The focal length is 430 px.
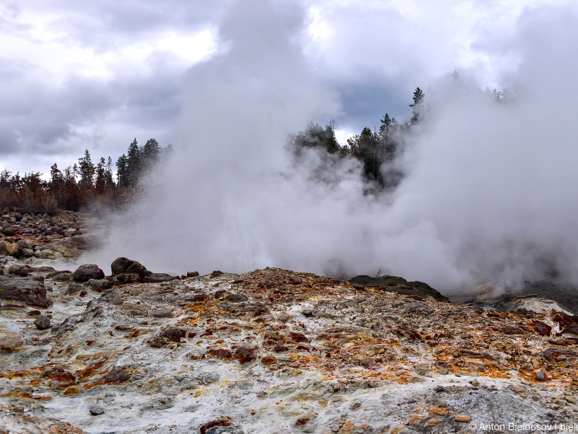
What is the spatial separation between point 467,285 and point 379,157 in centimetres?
2227

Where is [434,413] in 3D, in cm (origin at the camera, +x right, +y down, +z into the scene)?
(152, 204, 443)

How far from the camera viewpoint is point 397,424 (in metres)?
4.41

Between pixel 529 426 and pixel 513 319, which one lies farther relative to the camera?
pixel 513 319

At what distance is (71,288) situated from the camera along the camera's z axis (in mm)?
10331

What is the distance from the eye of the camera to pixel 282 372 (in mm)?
6010

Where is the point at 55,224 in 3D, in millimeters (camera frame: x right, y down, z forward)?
(-12449, 378, 23403)

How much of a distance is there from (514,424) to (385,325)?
3644 millimetres

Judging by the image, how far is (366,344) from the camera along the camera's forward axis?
686 cm

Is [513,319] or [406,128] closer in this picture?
[513,319]

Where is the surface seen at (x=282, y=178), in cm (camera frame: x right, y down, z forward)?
(-27, -164, 1805)

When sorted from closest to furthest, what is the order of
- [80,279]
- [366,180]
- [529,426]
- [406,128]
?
[529,426]
[80,279]
[366,180]
[406,128]

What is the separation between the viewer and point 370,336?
23.8 feet

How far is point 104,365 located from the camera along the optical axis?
652 cm

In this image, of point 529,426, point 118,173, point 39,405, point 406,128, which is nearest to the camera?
point 529,426

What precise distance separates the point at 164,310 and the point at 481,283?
31.3 ft

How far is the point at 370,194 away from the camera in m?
19.1

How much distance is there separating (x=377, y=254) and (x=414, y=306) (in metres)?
6.55

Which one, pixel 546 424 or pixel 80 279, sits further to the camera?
pixel 80 279

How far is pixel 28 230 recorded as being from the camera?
1897cm

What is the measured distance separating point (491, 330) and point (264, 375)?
13.4 feet

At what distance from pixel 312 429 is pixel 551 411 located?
8.17 ft

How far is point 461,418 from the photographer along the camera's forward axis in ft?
14.1
